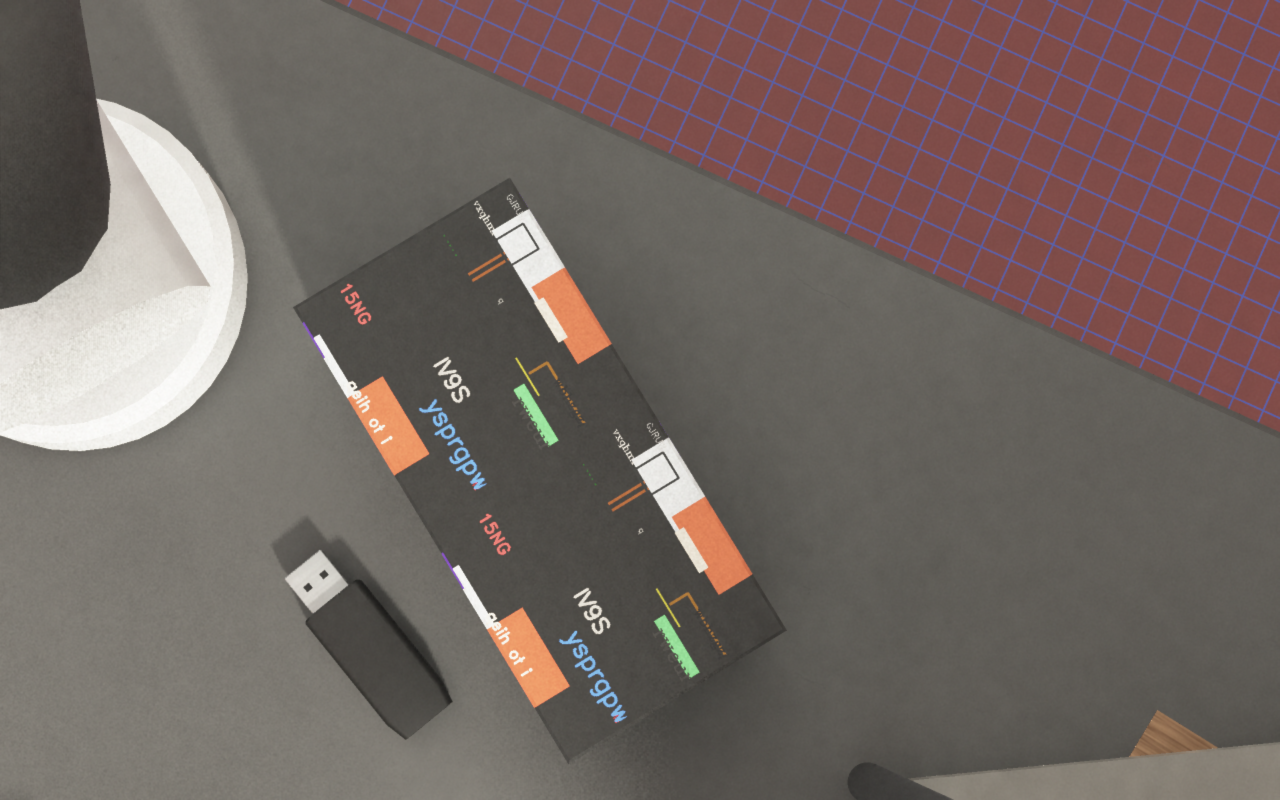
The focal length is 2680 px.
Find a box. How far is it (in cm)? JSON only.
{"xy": [539, 470], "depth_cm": 62.2}
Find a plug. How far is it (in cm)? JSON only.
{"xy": [369, 646], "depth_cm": 68.8}
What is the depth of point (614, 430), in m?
0.623
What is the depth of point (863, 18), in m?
1.554
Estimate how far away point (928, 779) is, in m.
0.687
